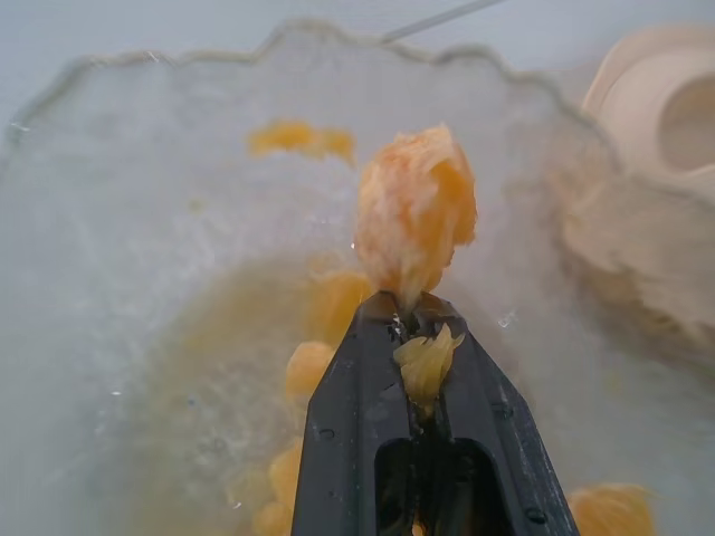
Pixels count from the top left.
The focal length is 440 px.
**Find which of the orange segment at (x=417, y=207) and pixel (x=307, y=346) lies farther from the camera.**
pixel (x=307, y=346)

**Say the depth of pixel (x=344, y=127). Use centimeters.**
16.9 cm

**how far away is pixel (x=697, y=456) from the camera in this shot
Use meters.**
0.141 m

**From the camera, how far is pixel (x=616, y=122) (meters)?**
0.155 m

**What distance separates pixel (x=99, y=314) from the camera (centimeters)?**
13.9 cm

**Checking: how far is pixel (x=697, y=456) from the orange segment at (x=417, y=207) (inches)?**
5.3 in

